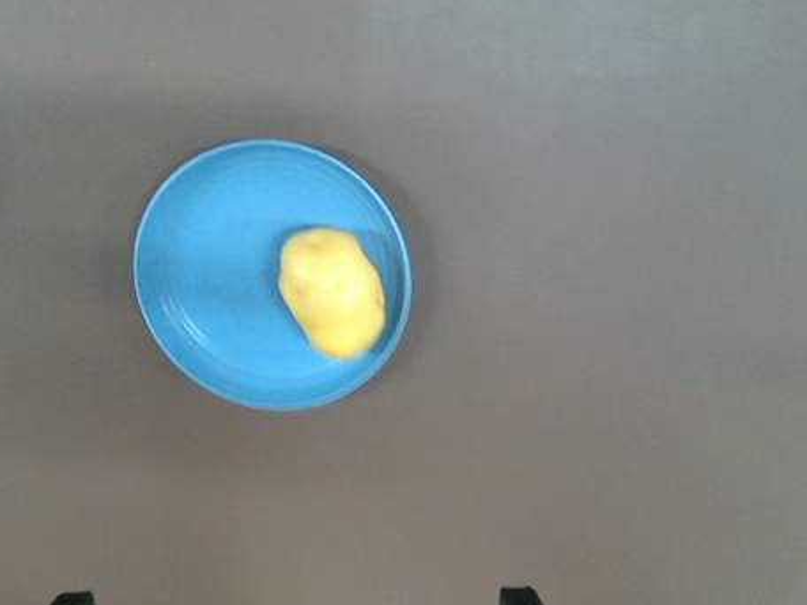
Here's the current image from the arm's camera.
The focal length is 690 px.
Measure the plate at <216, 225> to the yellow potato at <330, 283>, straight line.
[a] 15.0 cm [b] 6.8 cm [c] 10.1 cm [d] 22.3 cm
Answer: [c]
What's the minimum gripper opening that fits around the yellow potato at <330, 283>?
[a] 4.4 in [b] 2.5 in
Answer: [b]
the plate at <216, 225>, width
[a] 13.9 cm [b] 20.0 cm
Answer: [b]
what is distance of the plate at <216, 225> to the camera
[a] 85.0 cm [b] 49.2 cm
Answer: [b]
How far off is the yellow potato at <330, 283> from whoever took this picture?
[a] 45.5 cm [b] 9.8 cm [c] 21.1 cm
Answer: [a]
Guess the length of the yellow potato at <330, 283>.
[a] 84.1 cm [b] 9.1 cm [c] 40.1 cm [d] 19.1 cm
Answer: [b]
